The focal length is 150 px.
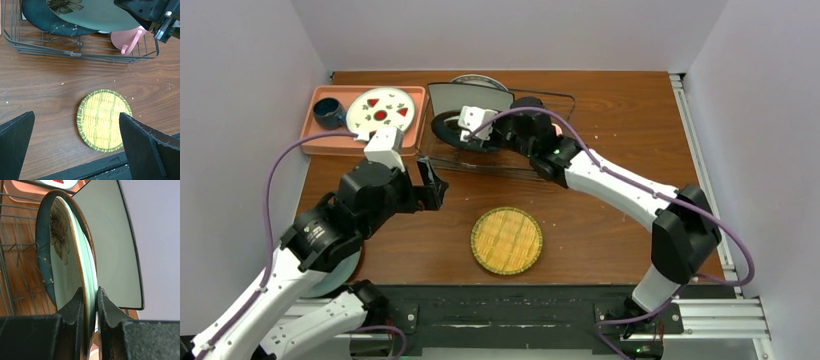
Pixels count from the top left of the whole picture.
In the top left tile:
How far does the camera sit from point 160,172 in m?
0.072

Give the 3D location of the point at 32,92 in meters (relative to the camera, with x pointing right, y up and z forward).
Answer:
(-0.152, -0.005, 0.381)

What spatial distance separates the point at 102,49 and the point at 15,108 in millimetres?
324

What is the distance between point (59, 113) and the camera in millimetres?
395

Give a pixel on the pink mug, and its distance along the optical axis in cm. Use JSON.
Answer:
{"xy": [130, 38], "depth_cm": 43.2}

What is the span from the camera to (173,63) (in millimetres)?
613

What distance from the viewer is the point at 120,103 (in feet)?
1.488

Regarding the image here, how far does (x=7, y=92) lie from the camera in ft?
1.174

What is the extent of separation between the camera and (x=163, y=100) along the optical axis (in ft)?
1.799

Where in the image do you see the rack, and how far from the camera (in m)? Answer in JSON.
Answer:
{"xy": [74, 54], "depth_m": 0.343}

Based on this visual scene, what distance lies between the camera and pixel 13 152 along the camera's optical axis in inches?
3.97

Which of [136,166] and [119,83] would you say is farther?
[119,83]

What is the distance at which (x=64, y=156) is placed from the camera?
1.238ft

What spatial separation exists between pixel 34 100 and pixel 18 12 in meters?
0.264

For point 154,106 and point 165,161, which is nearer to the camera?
point 165,161

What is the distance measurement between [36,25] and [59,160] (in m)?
0.361

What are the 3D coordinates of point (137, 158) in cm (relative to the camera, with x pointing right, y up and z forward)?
(3.3, -4.7, 10.1)

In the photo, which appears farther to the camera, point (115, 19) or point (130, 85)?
point (130, 85)

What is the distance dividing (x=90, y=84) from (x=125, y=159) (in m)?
0.249
